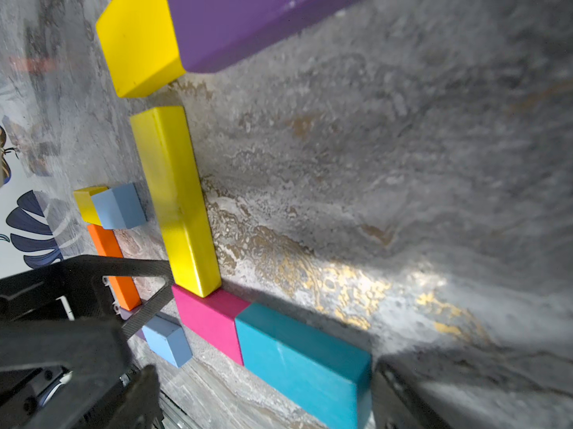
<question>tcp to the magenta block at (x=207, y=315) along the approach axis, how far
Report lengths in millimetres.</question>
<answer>46 millimetres.</answer>
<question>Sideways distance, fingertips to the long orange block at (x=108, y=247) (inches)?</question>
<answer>6.3 inches left.</answer>
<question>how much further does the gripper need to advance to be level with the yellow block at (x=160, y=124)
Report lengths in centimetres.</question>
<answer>6.1 centimetres.</answer>
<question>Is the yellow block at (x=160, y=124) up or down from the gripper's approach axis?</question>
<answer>Up.</answer>
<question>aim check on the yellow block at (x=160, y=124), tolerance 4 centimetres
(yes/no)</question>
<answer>No.</answer>
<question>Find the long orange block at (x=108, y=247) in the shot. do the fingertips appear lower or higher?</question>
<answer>Lower.</answer>
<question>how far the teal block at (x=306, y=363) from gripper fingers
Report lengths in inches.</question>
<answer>0.6 inches.</answer>
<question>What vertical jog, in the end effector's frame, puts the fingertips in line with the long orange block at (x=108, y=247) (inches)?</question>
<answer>1.7 inches down.</answer>
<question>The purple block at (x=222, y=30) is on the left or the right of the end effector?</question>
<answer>Left.</answer>
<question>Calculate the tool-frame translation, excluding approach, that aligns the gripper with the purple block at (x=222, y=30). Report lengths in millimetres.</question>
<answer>13 millimetres left, 102 millimetres up.</answer>
